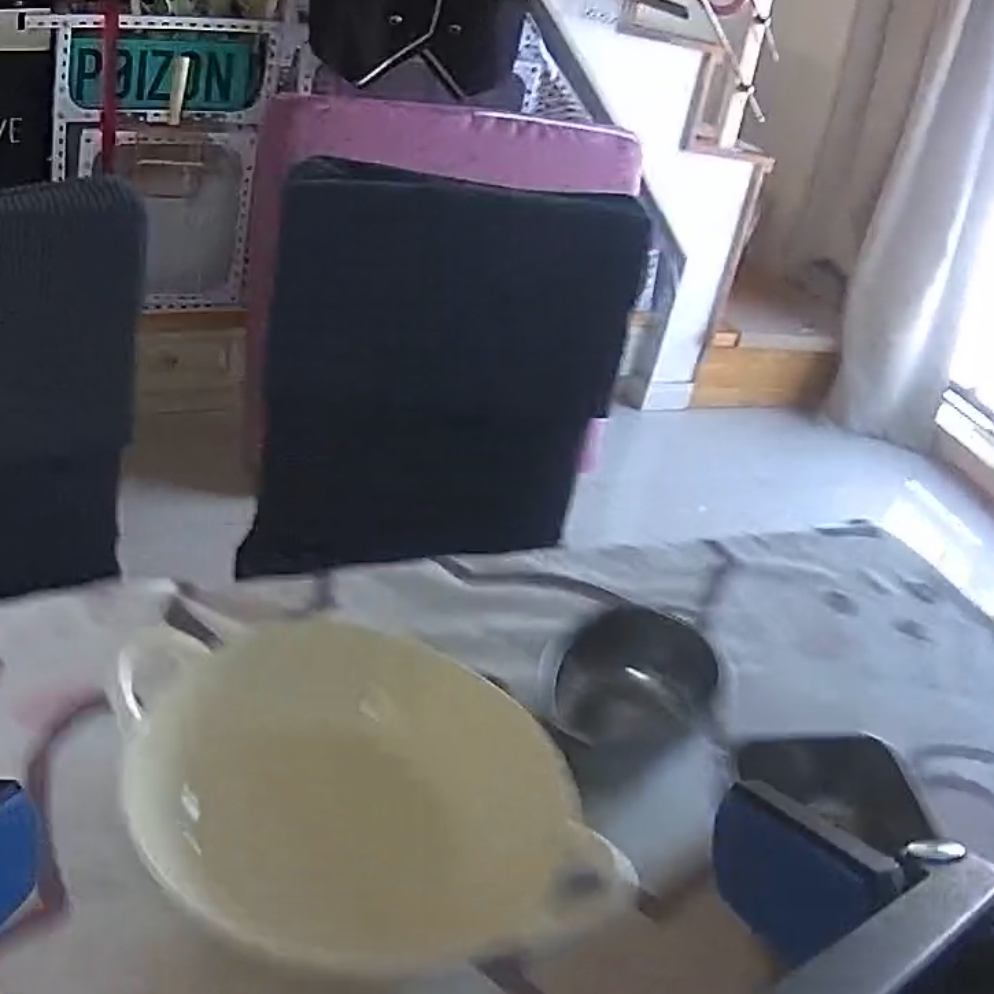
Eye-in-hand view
1. Which item needs a wide doorway for the arm to carry it through, the cream two-handled bowl at x=351, y=805 or the small dark round bowl at x=634, y=680?
the cream two-handled bowl
2. When sorting by increasing size, is it an error if the cream two-handled bowl at x=351, y=805 comes later than the small dark round bowl at x=634, y=680?
no
